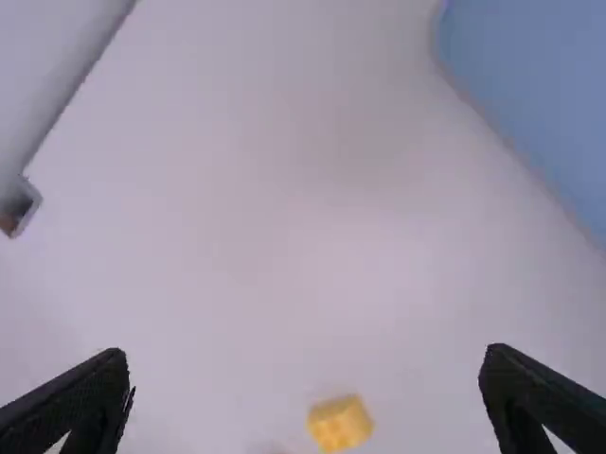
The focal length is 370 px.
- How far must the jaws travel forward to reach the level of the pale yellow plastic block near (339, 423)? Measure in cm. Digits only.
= 13.9
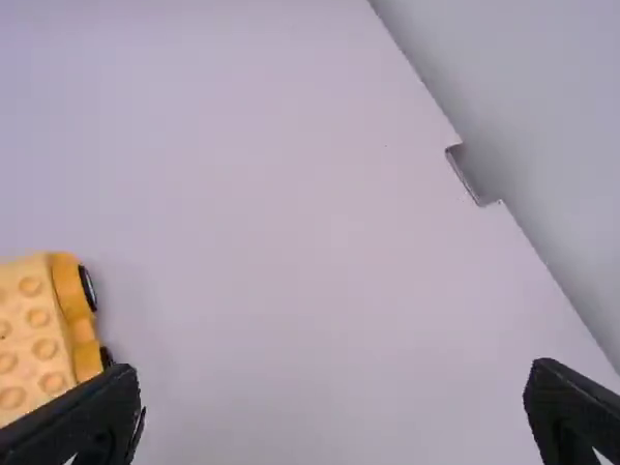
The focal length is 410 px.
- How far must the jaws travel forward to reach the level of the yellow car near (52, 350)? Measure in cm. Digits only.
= 7.6
